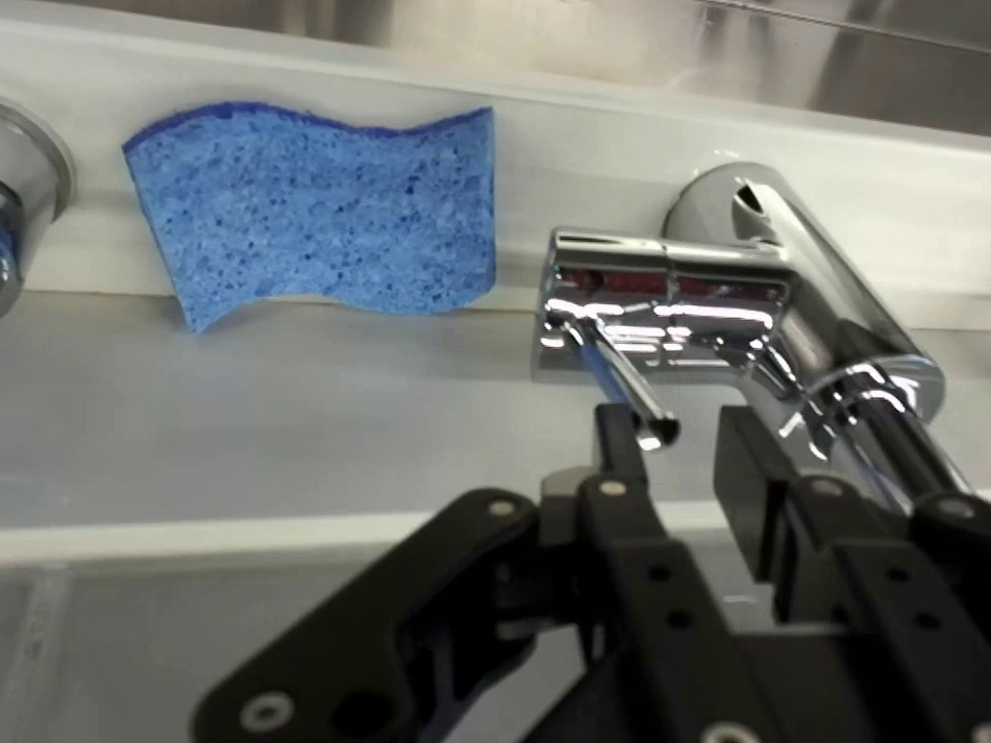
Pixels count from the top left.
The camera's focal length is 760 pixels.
Question: how long the wavy blue sponge is?
Answer: 10.5 centimeters

Question: How much jaw opening does the wavy blue sponge require?
Answer: 6.1 centimeters

